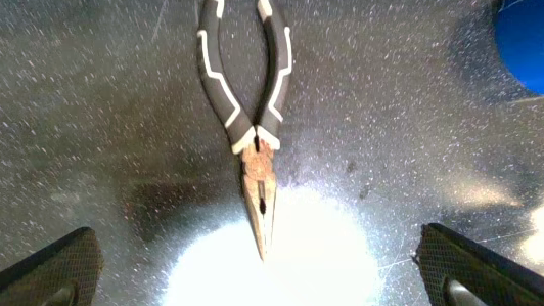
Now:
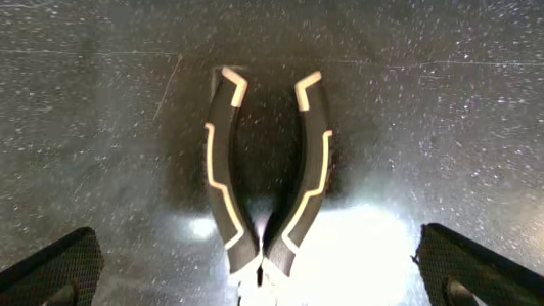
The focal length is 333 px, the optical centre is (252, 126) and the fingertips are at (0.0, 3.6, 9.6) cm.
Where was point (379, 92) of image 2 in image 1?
[315, 8]
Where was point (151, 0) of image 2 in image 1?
out of view
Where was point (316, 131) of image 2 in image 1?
[279, 28]
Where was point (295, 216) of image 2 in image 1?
[274, 91]
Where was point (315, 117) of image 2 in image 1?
[277, 19]
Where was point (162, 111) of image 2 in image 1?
[158, 34]
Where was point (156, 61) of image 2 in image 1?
out of view
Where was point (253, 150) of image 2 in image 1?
[233, 57]
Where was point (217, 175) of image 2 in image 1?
[213, 68]
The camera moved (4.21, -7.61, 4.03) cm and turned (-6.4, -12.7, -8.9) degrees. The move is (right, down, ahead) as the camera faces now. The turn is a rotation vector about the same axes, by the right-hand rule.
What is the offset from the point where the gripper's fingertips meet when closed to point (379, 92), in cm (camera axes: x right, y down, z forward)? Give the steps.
Same point in image 1: (315, 8)
Lens distortion: small
With the camera's turn undone = (315, 8) rotated by (6.4, 12.7, 8.9) degrees = (425, -28)
Disparity in y = -28 − 92 = -120 px
Pixels from centre = -28 − 126 = -154 px
Depth = (focal length × move down − pixels from centre × move ahead) / disparity = (333 × (-7.61) − (-154) × 4.03) / (-120) = (-2534.13 − (-620.62)) / (-120) = -1913.51 / (-120) = 15.9 cm
Right of the camera = (x − centre x) × depth / focal length = (379 − 252) × 15.9 / 333 = 6.1 cm
Down from the camera = (y − centre y) × depth / focal length = (92 − 126) × 15.9 / 333 = -1.6 cm
Offset = (right, down, depth) − fingertips = (6.1, -1.6, 15.9) − (0.0, 3.6, 9.6) = (6.1, -5.2, 6.3) cm
Would the fingertips close on that exact spot? no
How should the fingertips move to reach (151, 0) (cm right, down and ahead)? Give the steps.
Same point in image 1: out of view, so can't triangulate
Estimated depth ≈ 15.9 cm
Right of the camera = (x − centre x) × depth / focal length = (151 − 252) × 15.9 / 333 = -4.8 cm
Down from the camera = (y − centre y) × depth / focal length = (0 − 126) × 15.9 / 333 = -6.0 cm
Offset = (right, down, depth) − fingertips = (-4.8, -6.0, 15.9) − (0.0, 3.6, 9.6) = (-4.8, -9.6, 6.3) cm
Would the fingertips close on that exact spot? no
